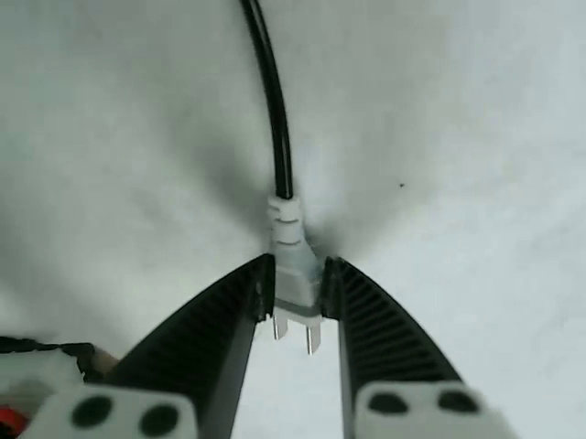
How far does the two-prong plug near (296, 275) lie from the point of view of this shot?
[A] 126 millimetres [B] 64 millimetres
[A] 126 millimetres
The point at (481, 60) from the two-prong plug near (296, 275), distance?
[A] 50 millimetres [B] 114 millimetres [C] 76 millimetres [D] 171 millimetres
[C] 76 millimetres
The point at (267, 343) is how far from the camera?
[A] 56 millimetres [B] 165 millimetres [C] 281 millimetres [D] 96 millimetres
[B] 165 millimetres
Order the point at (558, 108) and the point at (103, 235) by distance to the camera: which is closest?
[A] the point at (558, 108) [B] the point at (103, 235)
[A] the point at (558, 108)
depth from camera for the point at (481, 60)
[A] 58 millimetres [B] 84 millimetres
[B] 84 millimetres
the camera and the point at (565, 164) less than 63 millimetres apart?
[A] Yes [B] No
[B] No
